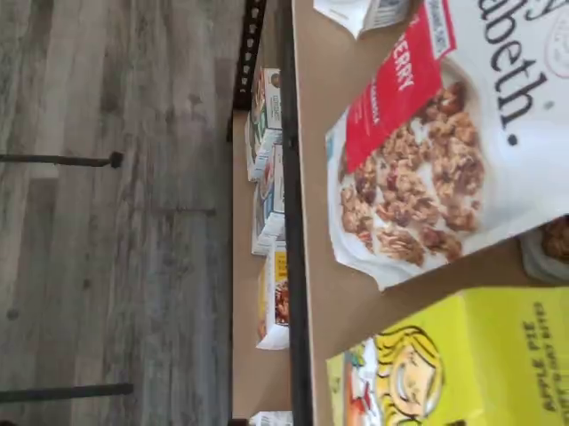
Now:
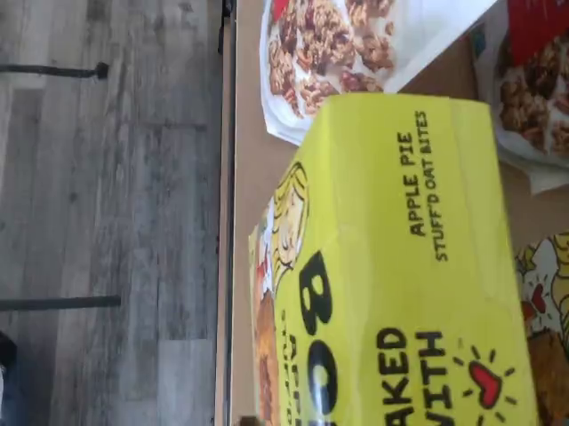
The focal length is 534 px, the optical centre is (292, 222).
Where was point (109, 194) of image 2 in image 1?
[122, 280]
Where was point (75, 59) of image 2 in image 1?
[89, 148]
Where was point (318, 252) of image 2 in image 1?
[461, 421]
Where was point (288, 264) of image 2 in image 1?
[411, 416]
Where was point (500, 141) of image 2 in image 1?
[541, 265]
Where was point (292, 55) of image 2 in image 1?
[370, 205]
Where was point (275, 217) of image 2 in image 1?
[380, 362]
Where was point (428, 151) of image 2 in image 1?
[548, 336]
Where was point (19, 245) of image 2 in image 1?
[32, 334]
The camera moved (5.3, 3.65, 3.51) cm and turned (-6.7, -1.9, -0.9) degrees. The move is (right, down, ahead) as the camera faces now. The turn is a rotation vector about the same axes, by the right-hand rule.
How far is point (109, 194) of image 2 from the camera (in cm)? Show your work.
Same point in image 1: (122, 280)
Lens distortion: small
With the camera's turn undone = (122, 280) rotated by (6.7, 1.9, 0.9) degrees = (142, 215)
Disparity in x = 142 - 109 = 33 px
Pixels from centre = 142 - 292 = -150 px
Depth = (focal length × move right - pixels from centre × move ahead) / disparity = (534 × 5.3 - (-150) × 3.51) / 33 = (2830.2 - (-526.5)) / 33 = 3356.7 / 33 = 101.7 cm
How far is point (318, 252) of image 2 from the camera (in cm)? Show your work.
Same point in image 1: (461, 421)
Lens distortion: small
With the camera's turn undone = (461, 421) rotated by (6.7, 1.9, 0.9) degrees = (472, 357)
Disparity in x = 472 - 318 = 154 px
Pixels from centre = 472 - 292 = 180 px
Depth = (focal length × move right - pixels from centre × move ahead) / disparity = (534 × 5.3 - 180 × 3.51) / 154 = (2830.2 - 631.8) / 154 = 2198.4 / 154 = 14.3 cm
